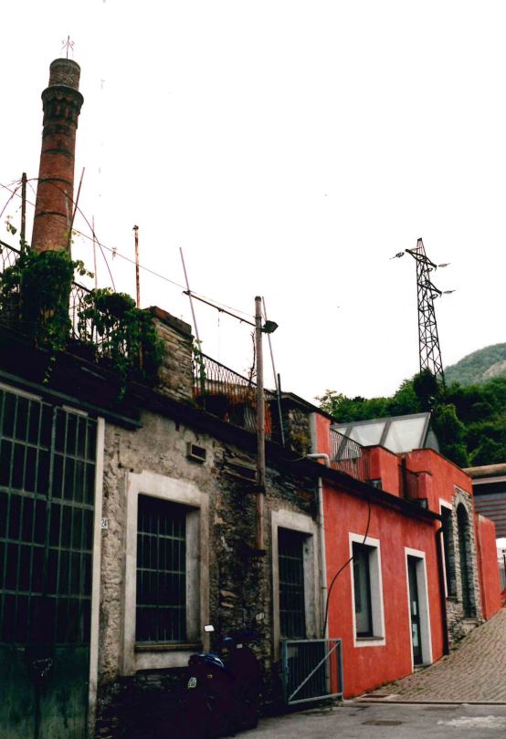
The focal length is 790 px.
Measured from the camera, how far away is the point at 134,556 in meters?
9.35

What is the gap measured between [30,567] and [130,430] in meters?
2.24

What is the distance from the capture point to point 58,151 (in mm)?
20062

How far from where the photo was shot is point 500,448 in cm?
4725

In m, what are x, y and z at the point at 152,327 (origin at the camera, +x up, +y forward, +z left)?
(0.55, 10.23, 1.30)

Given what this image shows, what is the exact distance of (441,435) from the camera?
37.8 metres

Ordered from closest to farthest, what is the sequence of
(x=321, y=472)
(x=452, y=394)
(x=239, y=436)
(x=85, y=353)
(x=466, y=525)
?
(x=85, y=353)
(x=239, y=436)
(x=321, y=472)
(x=466, y=525)
(x=452, y=394)

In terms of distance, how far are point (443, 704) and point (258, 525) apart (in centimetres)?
448

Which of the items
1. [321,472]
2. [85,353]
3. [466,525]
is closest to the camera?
[85,353]

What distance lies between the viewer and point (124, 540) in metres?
9.25

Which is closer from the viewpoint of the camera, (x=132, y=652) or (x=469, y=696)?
(x=132, y=652)

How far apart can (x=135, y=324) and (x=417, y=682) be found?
1015cm

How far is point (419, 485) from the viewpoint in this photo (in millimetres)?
20203

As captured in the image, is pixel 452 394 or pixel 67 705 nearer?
pixel 67 705

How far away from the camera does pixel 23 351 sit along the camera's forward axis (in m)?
8.26

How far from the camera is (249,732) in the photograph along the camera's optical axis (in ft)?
32.6

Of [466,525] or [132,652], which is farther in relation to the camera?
[466,525]

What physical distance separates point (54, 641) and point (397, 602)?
10448mm

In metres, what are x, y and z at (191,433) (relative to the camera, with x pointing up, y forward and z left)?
(-0.88, 10.88, 0.85)

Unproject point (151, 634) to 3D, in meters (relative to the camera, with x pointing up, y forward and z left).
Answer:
(-3.24, 9.67, 1.24)

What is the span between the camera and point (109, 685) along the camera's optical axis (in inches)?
340

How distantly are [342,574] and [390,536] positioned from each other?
3.03 m

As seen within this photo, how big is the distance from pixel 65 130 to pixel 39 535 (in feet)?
48.8
